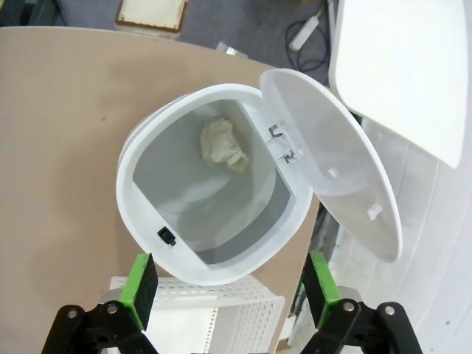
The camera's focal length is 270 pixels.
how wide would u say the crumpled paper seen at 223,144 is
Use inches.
1.6
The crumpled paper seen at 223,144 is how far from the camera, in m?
0.272
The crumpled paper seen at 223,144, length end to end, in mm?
58
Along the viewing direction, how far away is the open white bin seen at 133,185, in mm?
157
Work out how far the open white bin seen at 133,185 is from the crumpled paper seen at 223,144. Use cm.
13.2
